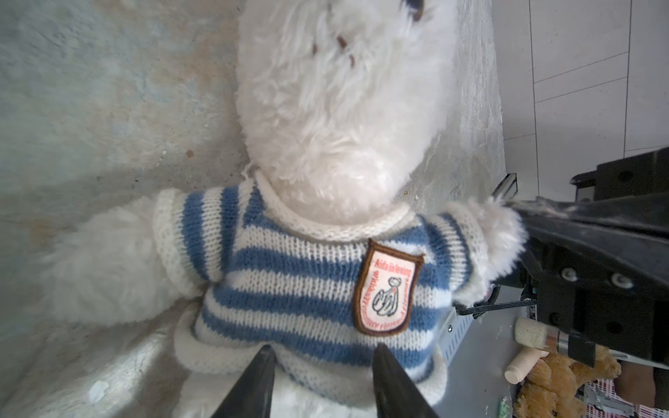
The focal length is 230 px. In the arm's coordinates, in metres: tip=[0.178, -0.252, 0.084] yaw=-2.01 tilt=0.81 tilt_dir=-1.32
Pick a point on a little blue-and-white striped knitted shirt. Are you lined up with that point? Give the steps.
Little blue-and-white striped knitted shirt: at (277, 264)
Spot straight below the gripper: (320, 358)
Gap right in the image ≈ -0.017 m
Gap up in the image ≈ 0.035 m
Image right, in the arm's axes = (cos(yaw), sin(yaw)) = (cos(-2.01), sin(-2.01)) = (-0.425, -0.905)
Image up, in the arm's axes = (-sin(yaw), cos(yaw)) = (0.905, -0.425)
Move = gap right * image right + gap up * image up = -0.017 * (-0.425, -0.905) + 0.035 * (0.905, -0.425) = (0.039, 0.001) m
Goal = tip + move = (0.178, -0.252) + (0.039, 0.001) = (0.217, -0.251) m
Distance to move = sqrt(0.039^2 + 0.001^2) = 0.039 m
Lined up (within 0.02 m)? 0.039 >= 0.02, so no
